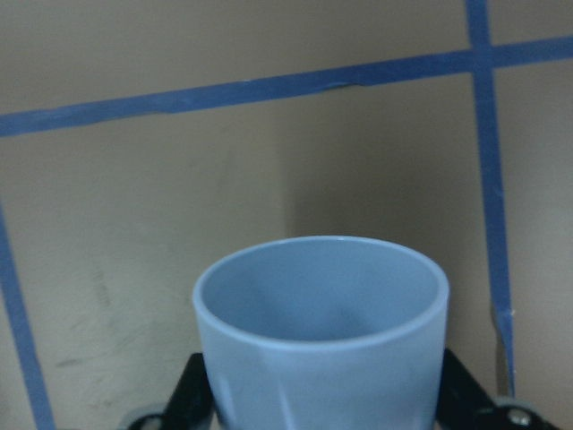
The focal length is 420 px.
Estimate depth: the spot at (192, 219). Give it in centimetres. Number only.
19.9
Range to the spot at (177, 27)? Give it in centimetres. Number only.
18.5
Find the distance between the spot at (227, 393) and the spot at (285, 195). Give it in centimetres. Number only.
10.1
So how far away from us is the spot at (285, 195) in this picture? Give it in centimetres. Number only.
19.8
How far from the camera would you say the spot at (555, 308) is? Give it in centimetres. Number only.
20.8
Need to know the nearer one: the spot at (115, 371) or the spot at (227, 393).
spot at (227, 393)
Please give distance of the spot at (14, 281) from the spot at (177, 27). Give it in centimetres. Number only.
14.4
